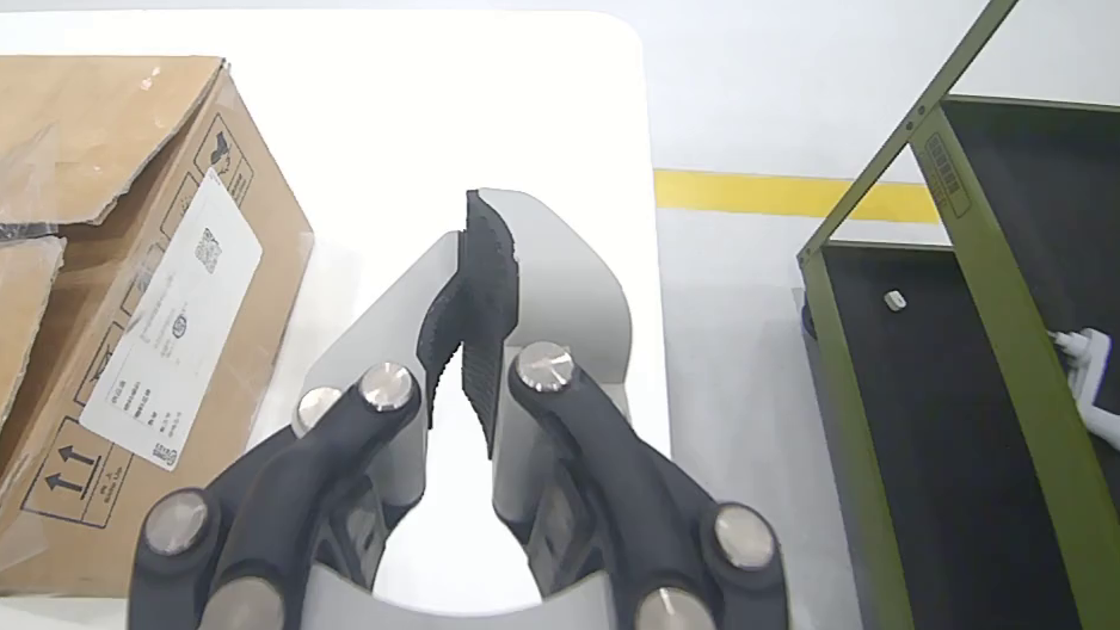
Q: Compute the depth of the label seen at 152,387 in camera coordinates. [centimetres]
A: 25.9
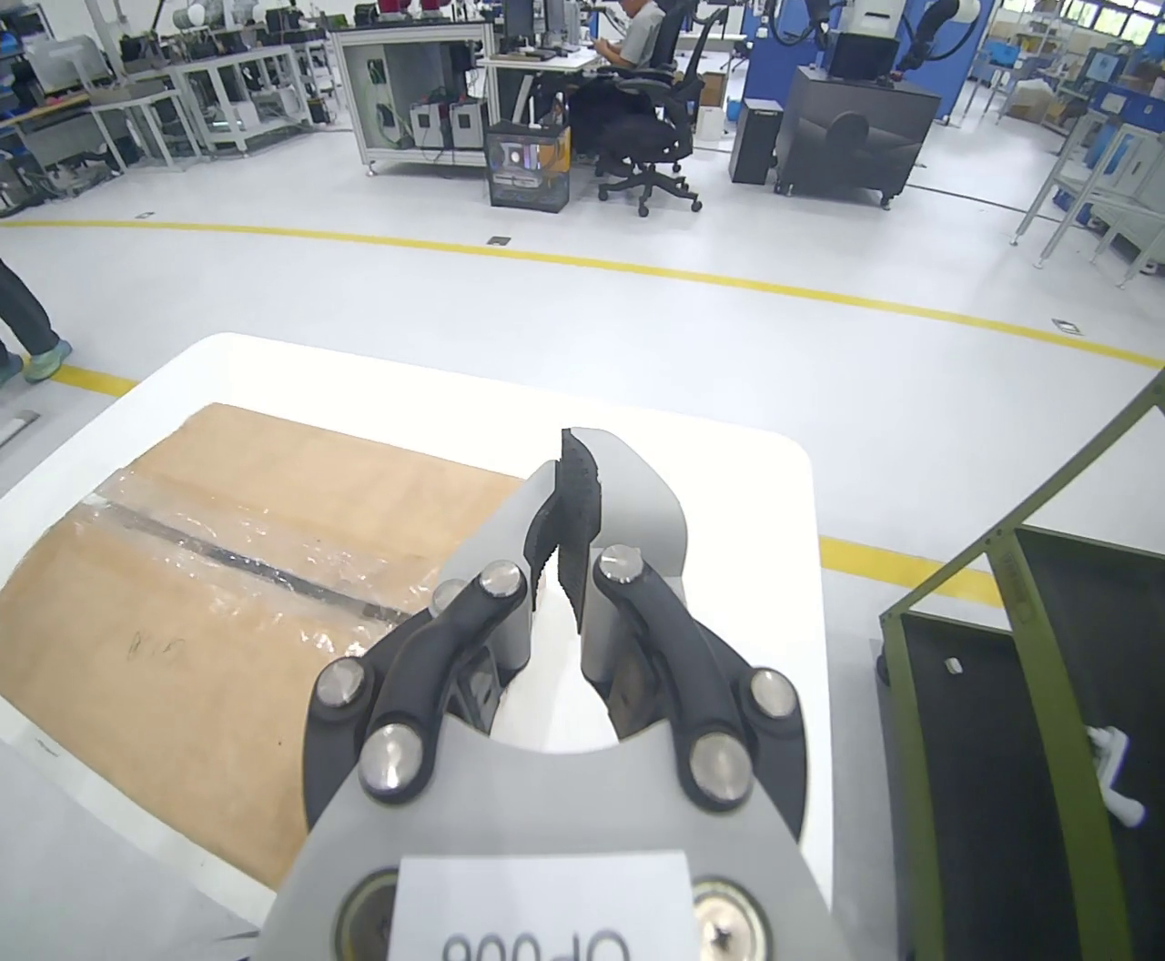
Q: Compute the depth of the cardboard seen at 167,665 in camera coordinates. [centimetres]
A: 22.4
